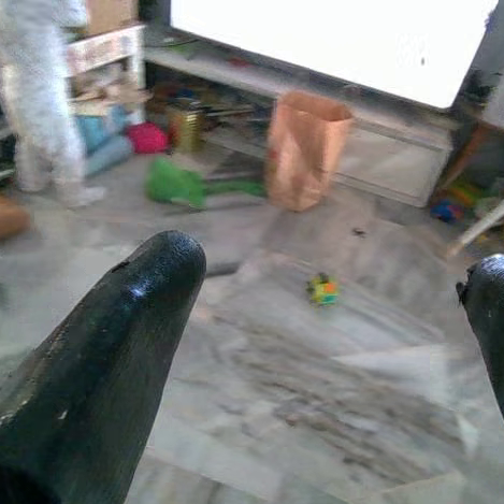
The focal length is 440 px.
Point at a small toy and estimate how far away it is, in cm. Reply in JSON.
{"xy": [321, 289], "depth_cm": 118.8}
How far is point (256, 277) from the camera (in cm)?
125.0
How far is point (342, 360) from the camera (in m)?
1.081
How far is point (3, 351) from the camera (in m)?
0.926
